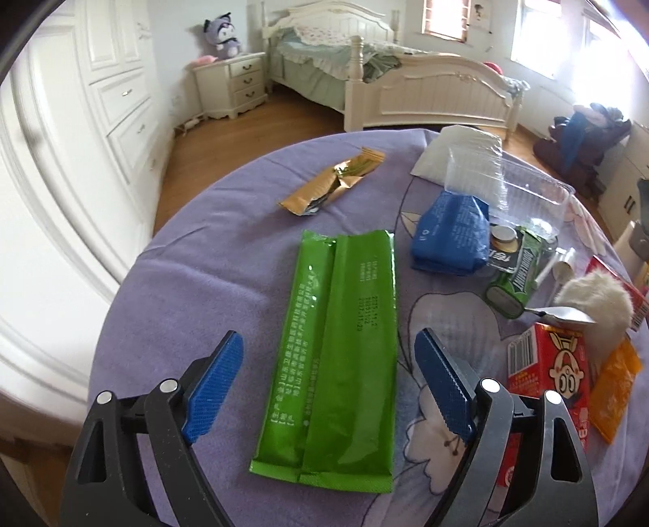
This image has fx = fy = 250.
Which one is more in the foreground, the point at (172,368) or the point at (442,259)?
point at (172,368)
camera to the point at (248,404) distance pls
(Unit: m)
0.109
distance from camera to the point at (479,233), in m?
0.147
